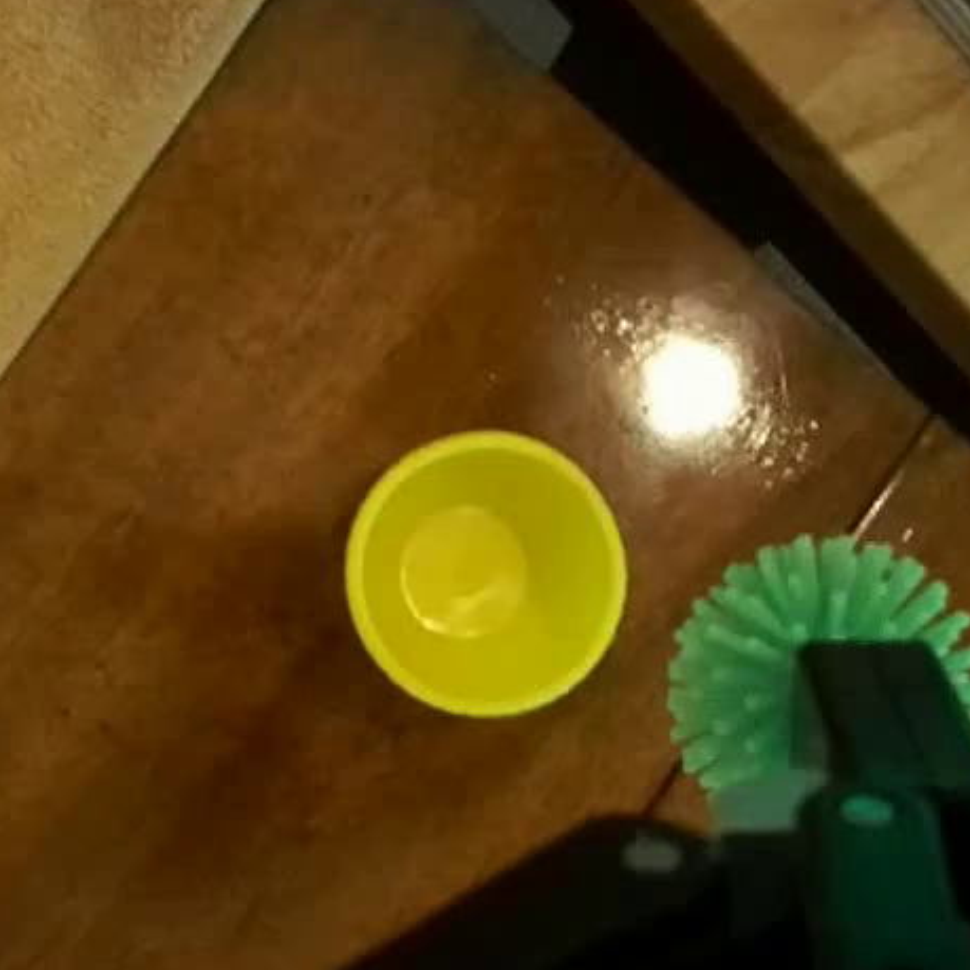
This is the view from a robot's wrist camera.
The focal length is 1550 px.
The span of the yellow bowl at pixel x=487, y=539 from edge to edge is 6.0 centimeters.
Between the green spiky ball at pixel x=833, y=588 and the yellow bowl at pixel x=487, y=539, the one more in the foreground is the green spiky ball.
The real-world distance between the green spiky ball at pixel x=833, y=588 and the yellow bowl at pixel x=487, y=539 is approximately 18.1 centimeters.
